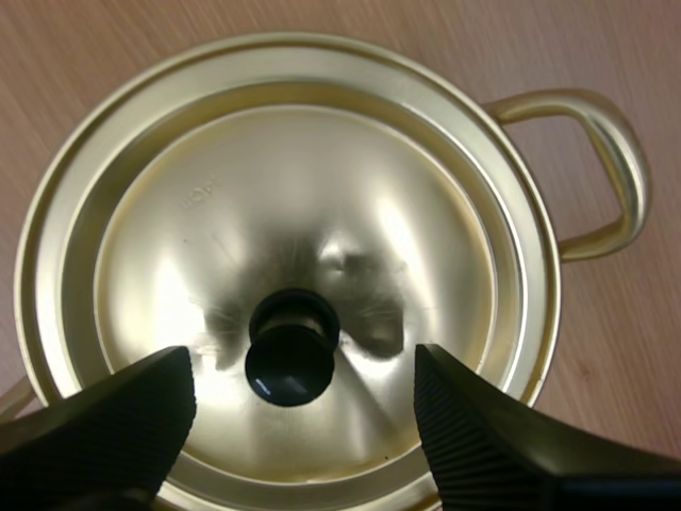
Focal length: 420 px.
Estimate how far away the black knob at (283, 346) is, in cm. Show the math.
Actual size ≈ 2.0 cm
Edge pixels: (253, 344), (333, 351)
Size in pixels = sqrt((333 - 253)^2 + (351 - 344)^2) = 80 px
Depth = focal length * actual size / size in pixels = 420 * 2.0 / 80 = 10.5 cm
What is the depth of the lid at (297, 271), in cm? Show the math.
Actual size ≈ 15.9 cm
Edge pixels: (17, 270), (557, 273)
Size in pixels = sqrt((557 - 17)^2 + (273 - 270)^2) = 540 px
Depth = focal length * actual size / size in pixels = 420 * 15.9 / 540 = 12.4 cm
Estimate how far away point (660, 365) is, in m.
0.23
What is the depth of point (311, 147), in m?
0.12
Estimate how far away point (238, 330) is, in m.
0.13
